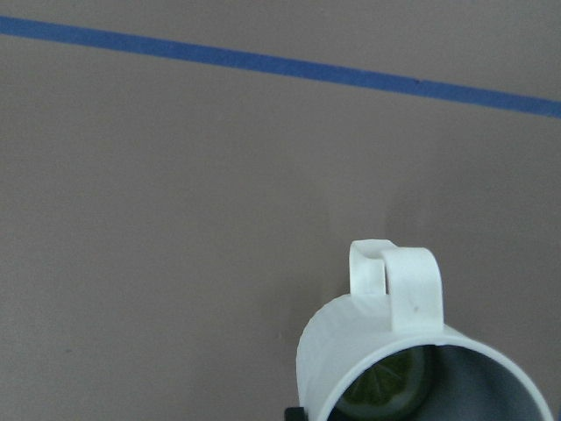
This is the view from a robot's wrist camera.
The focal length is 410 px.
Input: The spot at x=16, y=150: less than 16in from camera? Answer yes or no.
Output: yes
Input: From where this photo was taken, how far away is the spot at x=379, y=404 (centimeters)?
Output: 21.5
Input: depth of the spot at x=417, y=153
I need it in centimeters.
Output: 24.7
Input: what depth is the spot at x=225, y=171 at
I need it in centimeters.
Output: 24.1
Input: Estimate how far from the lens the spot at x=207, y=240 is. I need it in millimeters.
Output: 243
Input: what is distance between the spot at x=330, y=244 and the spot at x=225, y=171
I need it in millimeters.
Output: 76
